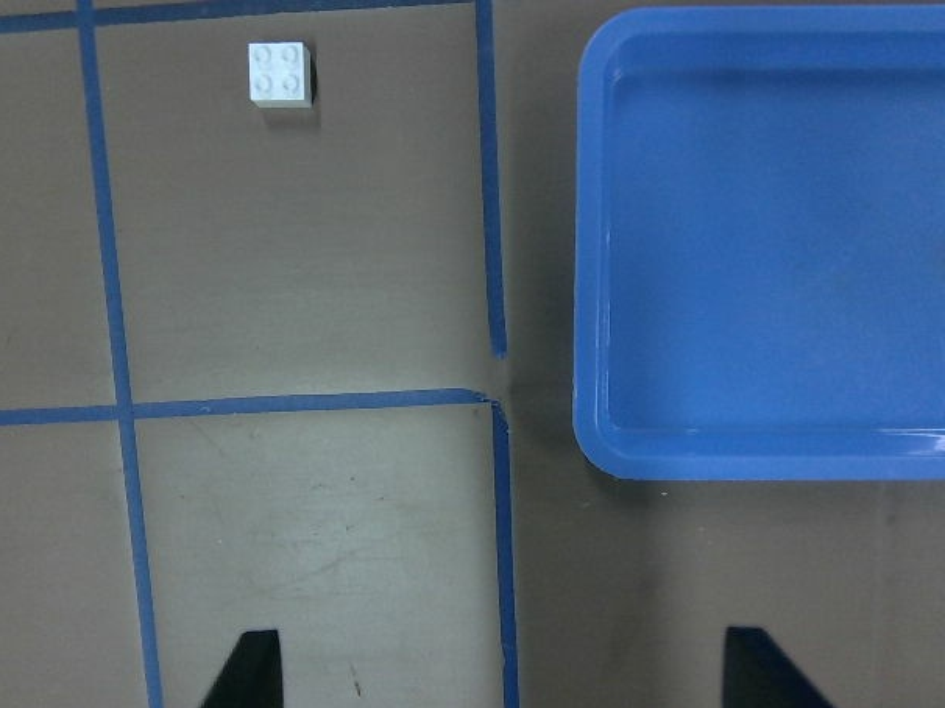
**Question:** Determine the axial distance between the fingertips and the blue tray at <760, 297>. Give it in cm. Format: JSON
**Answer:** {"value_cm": 29.6}

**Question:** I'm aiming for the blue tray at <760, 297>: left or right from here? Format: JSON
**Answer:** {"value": "right"}

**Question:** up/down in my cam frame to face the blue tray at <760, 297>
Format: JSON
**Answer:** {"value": "up"}

